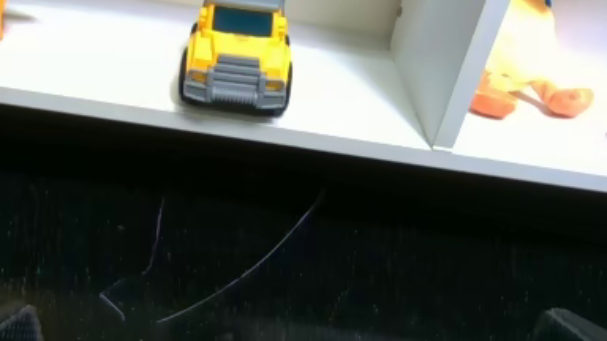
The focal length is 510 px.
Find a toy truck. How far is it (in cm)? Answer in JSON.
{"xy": [236, 74], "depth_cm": 26.6}
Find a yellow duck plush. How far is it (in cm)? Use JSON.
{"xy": [524, 59], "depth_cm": 34.6}
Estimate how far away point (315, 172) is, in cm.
43.5
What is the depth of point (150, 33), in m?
0.39
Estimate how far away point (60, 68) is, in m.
0.32
